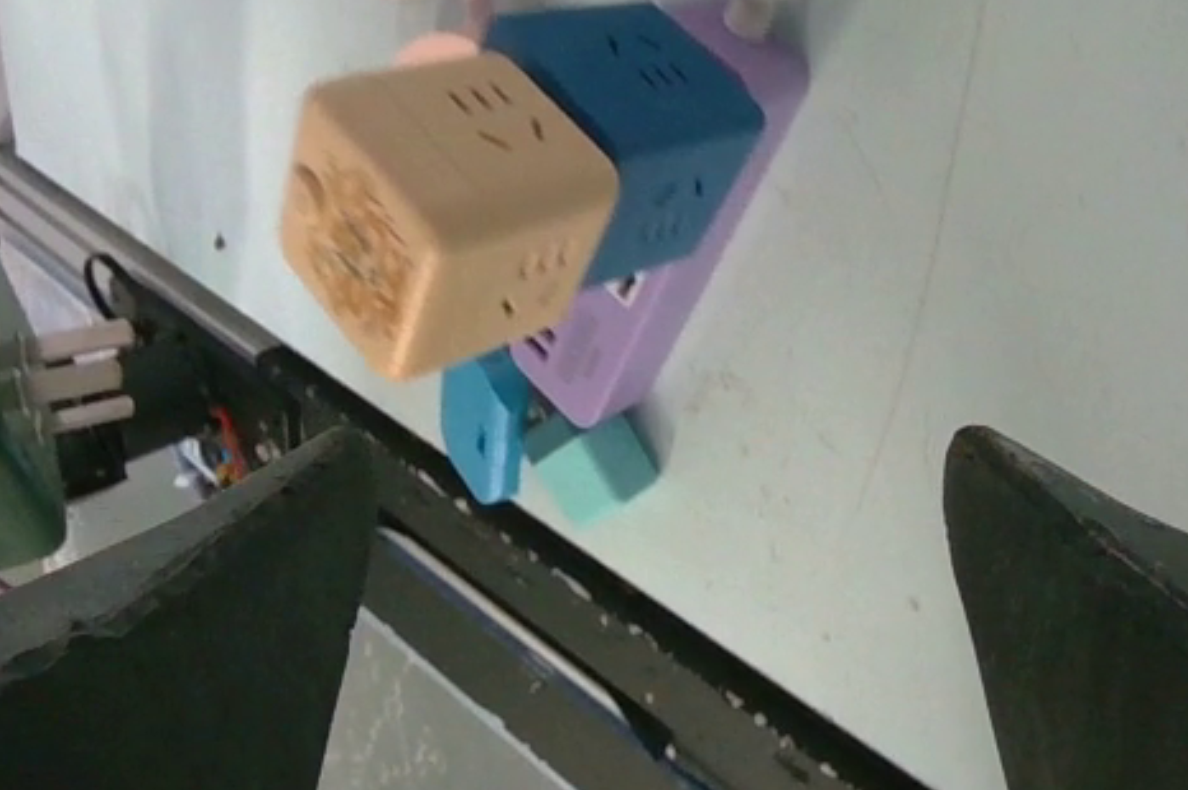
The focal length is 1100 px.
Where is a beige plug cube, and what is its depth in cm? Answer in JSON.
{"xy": [449, 194], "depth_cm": 23.6}
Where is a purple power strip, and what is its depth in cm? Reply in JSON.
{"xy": [592, 360], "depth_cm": 39.6}
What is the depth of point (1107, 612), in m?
0.094
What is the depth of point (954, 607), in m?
0.365
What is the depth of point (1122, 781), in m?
0.092
